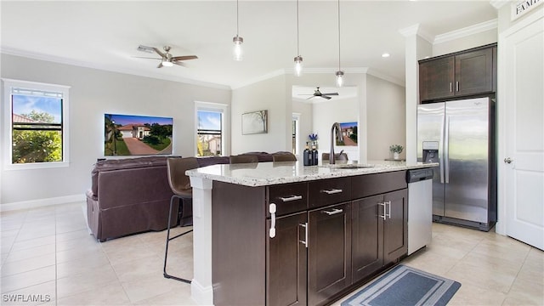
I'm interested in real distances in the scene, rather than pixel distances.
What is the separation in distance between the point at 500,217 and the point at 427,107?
5.42ft

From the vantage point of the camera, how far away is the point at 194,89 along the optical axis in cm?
692

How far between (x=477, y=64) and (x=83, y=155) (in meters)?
7.02

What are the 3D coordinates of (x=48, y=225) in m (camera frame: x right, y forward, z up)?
(-3.14, 3.64, -1.02)

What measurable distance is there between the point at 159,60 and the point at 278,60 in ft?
8.19

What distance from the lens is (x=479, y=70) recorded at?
3.47m

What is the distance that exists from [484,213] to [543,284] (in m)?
1.43

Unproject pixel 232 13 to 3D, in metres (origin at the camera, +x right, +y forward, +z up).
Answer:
(-0.52, 3.44, 1.85)

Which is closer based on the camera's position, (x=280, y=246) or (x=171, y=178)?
(x=280, y=246)

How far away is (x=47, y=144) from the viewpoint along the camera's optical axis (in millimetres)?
4980

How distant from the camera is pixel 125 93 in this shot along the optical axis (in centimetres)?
584

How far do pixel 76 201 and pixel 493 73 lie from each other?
24.2 feet

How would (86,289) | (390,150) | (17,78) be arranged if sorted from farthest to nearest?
(390,150)
(17,78)
(86,289)

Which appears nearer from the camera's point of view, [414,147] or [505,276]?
[505,276]

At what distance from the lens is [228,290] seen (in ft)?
5.33

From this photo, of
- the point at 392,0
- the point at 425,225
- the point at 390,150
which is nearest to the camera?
the point at 425,225

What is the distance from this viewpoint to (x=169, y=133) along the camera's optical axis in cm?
645

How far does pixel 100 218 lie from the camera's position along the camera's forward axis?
2.98 m

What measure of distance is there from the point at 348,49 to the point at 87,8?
4004 mm

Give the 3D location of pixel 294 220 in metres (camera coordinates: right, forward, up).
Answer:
(0.13, 1.46, -0.38)

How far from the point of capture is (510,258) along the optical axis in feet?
8.23

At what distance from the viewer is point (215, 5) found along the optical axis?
3258 millimetres

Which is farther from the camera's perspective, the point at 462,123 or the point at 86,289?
the point at 462,123
